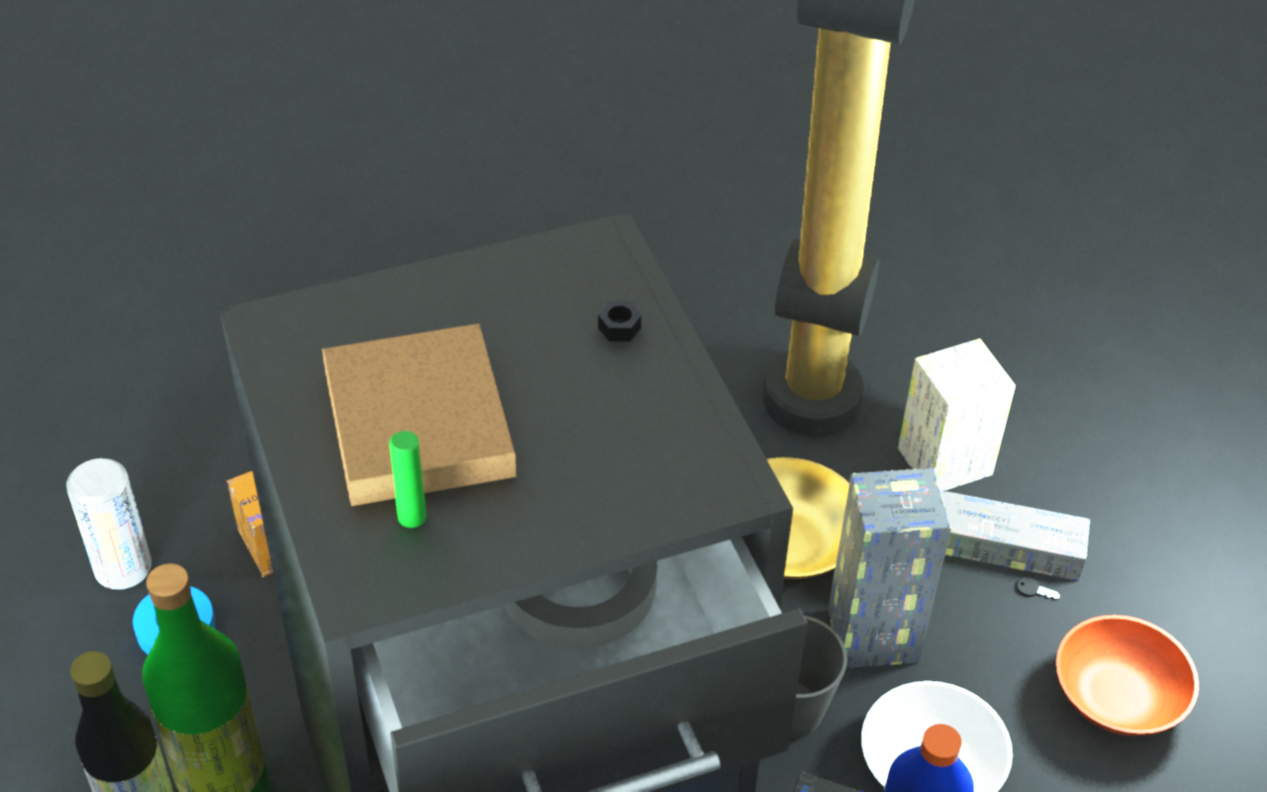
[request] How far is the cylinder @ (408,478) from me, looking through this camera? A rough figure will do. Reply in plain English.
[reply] The camera is 4 feet from the cylinder @ (408,478).
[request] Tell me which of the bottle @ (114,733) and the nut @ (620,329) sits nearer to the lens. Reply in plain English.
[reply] Should be the nut.
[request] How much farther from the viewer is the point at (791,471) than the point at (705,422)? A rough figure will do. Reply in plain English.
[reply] 2 feet more distance.
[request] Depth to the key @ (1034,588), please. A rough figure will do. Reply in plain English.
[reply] Maybe 6 feet.
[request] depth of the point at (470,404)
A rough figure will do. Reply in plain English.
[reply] It's 4 feet away.
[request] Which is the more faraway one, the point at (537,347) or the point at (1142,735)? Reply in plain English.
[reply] The point at (1142,735) is further.
